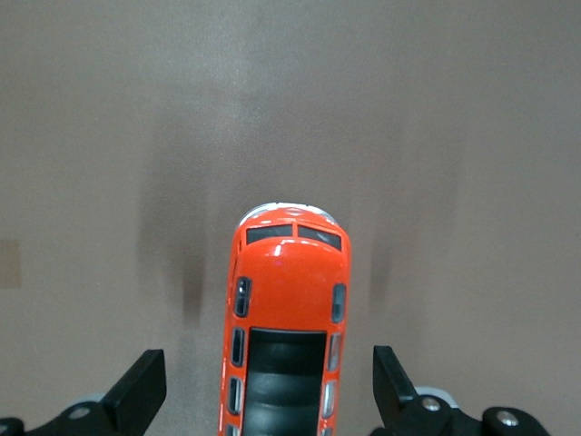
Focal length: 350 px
How far across, left or right, is the small orange-red plastic bus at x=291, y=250 from the jaws in cm? Answer in JSON. Positive means right. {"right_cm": 1.0}
From what the wrist cam shows, up or down to be dead-on the small orange-red plastic bus? Answer in JSON. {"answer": "up"}
